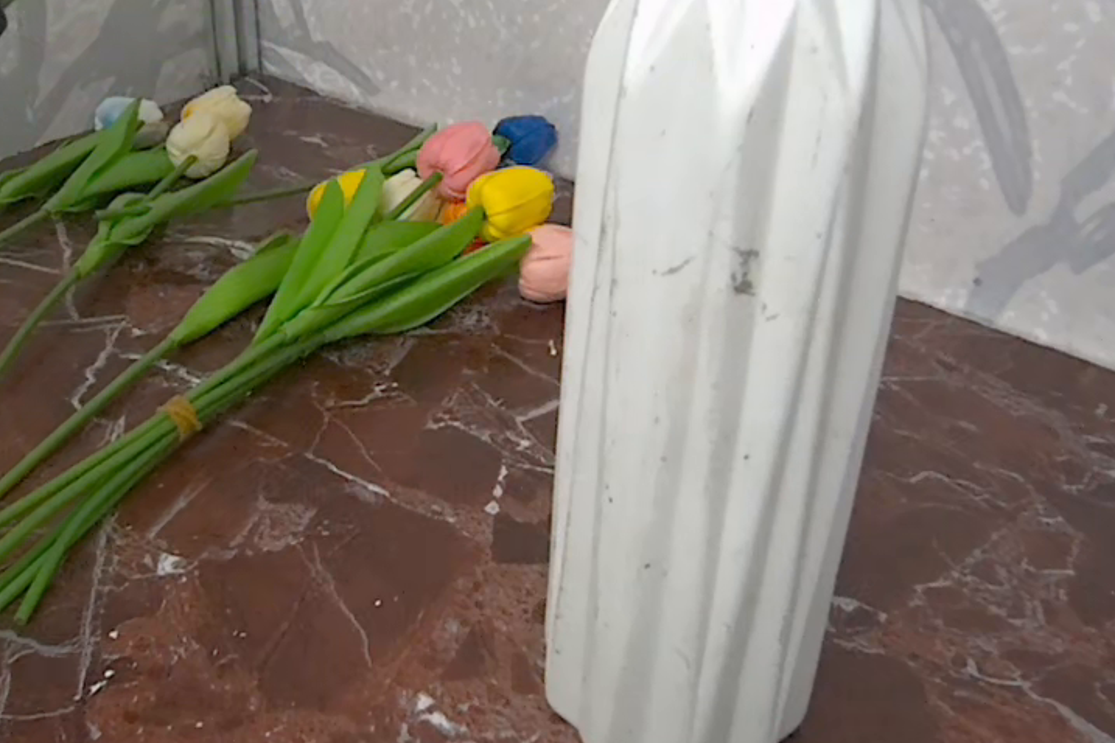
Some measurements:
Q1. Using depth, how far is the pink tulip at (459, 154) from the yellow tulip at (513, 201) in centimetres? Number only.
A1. 4.1

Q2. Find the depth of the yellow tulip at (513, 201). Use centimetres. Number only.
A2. 52.6

